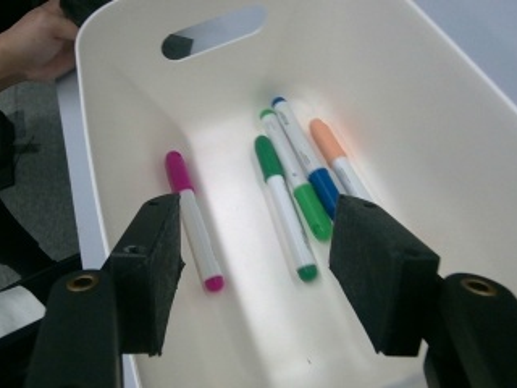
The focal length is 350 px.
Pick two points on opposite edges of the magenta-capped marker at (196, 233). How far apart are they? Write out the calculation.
Actual size ≈ 12.6 cm
Edges: (170, 153), (216, 291)
Size in the image = √((216 − 170)² + (291 − 153)²) = 145 px
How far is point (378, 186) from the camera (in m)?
0.28
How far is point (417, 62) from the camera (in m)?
0.20
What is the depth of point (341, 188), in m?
0.29
